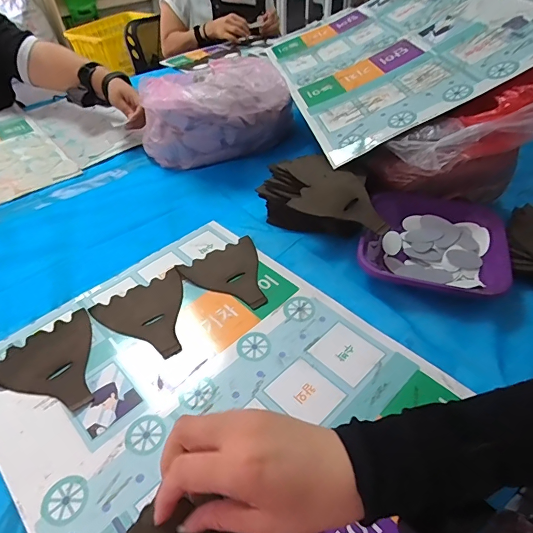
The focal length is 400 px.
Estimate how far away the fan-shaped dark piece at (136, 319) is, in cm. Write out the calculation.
Endpoints: (88, 309), (180, 309)
Real size ≈ 11.6 cm
Apparent size = 180 − 88 = 92 px
Depth = focal length × real size / apparent size = 400 × 11.6 / 92 = 50.4 cm
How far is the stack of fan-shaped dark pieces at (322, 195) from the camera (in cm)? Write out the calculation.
Endpoints: (257, 188), (388, 229)
Real size ≈ 20.6 cm
Apparent size = √((388 − 257)² + (229 − 188)²) = 137 px
Depth = focal length × real size / apparent size = 400 × 20.6 / 137 = 60.1 cm
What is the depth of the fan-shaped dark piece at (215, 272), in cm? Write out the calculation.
Endpoints: (183, 278), (255, 247)
Real size ≈ 10.9 cm
Apparent size = √((255 − 183)² + (278 − 247)²) = 78 px
Depth = focal length × real size / apparent size = 400 × 10.9 / 78 = 55.9 cm
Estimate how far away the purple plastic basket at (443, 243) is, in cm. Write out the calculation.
Endpoints: (356, 248), (512, 271)
Real size ≈ 21.9 cm
Apparent size = √((512 − 356)² + (271 − 248)²) = 158 px
Depth = focal length × real size / apparent size = 400 × 21.9 / 158 = 55.4 cm
